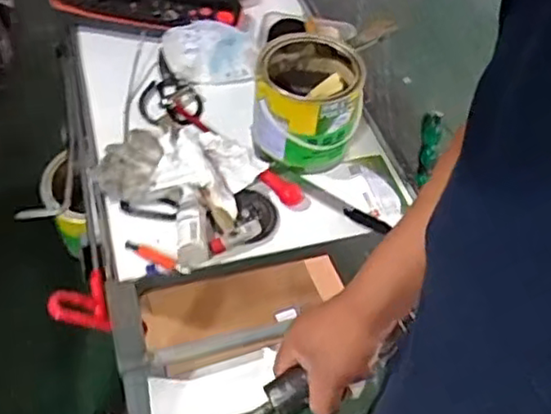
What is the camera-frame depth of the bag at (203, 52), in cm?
116.0
